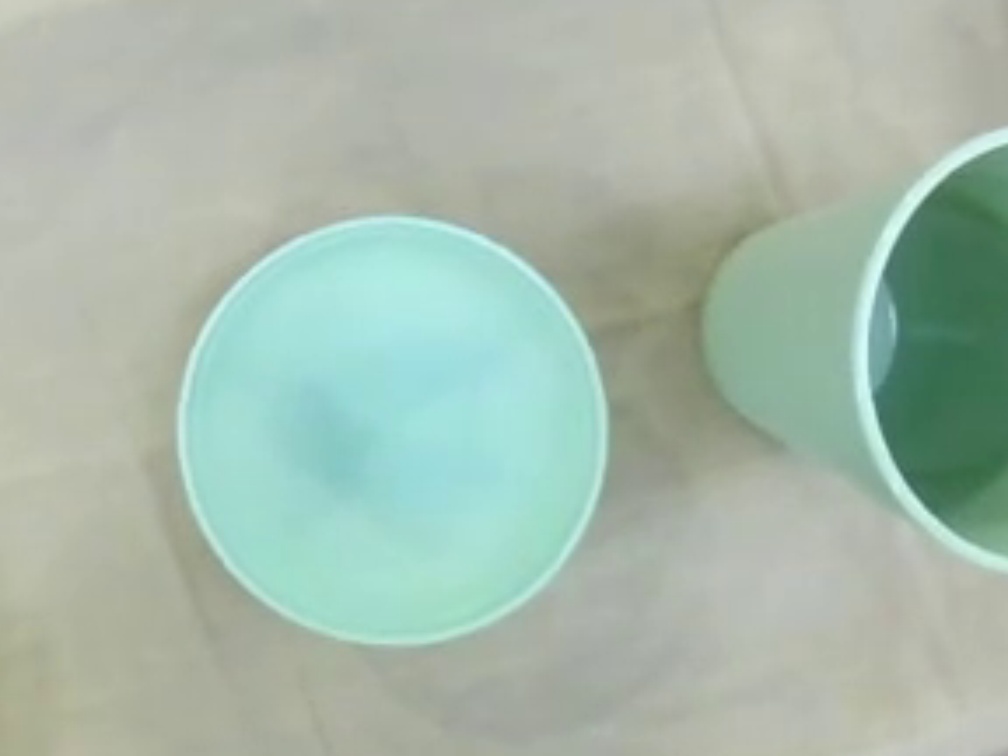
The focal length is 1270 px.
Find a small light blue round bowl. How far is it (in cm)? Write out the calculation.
Pixel: (393, 404)
Endpoints: (180, 432), (607, 432)
Span in pixels = 607 - 180 = 427 px
True span ≈ 12.7 cm
Depth = focal length · true span / span in pixels = 1270 · 12.7 / 427 = 37.8 cm
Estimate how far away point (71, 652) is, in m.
0.41
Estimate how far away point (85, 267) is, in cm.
39.3
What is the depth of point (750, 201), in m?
0.40
